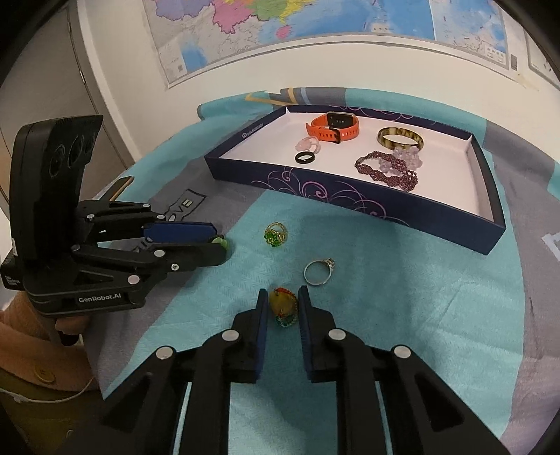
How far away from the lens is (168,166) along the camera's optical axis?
0.323 meters

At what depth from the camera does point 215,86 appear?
1.501 ft

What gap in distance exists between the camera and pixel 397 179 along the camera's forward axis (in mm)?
171

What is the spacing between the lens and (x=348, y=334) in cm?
7.8

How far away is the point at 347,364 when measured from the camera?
6.1 centimetres

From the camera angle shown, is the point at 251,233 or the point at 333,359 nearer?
the point at 333,359

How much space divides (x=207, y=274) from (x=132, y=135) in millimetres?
1407

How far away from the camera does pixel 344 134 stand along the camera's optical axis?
0.233m

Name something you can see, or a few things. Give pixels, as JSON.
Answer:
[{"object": "yellow ring", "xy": [284, 307]}]

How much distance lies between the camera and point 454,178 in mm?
165

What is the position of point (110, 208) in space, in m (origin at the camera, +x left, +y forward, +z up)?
(0.149, 0.142, 0.030)

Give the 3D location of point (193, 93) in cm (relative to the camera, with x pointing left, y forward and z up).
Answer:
(27.8, 51.3, 46.6)

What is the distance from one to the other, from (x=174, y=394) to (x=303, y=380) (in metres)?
0.068

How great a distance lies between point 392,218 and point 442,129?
0.190 metres

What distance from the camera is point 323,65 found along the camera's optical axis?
293 mm

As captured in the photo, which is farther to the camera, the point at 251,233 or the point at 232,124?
the point at 232,124

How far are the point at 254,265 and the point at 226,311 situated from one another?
3.8 centimetres
